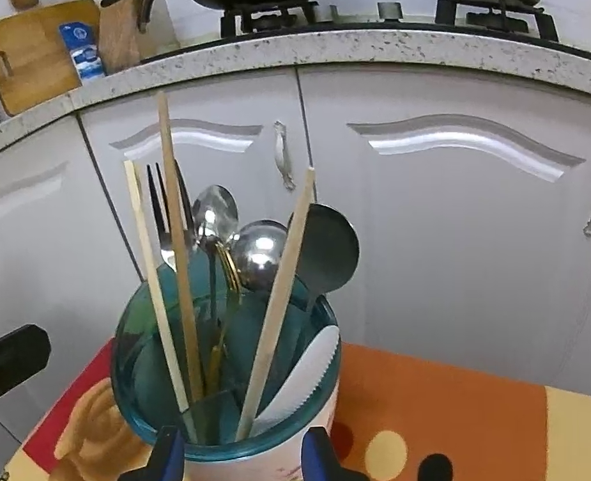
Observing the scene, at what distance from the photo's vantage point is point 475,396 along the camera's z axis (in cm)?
28.2

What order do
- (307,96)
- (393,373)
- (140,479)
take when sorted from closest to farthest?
(140,479) < (393,373) < (307,96)

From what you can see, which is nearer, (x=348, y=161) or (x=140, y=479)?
(x=140, y=479)

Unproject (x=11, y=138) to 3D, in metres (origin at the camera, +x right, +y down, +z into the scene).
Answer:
(-0.454, -0.204, 0.525)

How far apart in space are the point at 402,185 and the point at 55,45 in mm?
934

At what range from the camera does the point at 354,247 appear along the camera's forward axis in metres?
0.18

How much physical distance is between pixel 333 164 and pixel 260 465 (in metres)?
0.47

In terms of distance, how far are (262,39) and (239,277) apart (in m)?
0.38

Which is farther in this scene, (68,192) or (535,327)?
(68,192)

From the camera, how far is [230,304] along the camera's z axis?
0.728 feet

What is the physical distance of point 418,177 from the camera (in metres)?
0.52

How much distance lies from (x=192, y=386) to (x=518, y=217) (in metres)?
0.47

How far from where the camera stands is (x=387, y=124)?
1.647 feet

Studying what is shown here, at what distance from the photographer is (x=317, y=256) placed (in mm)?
190

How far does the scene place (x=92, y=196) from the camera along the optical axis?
73.3 cm

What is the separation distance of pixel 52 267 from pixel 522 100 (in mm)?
804

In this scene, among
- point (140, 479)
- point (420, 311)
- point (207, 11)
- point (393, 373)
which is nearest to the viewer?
point (140, 479)

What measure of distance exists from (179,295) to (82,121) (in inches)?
25.27

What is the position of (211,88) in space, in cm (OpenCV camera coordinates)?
(-11.5, -23.5, 55.8)

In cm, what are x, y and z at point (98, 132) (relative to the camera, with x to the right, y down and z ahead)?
(-36.4, -23.0, 68.1)

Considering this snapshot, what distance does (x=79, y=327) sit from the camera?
2.352 ft

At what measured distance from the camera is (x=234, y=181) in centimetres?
64.0

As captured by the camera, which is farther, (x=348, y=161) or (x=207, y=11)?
(x=207, y=11)
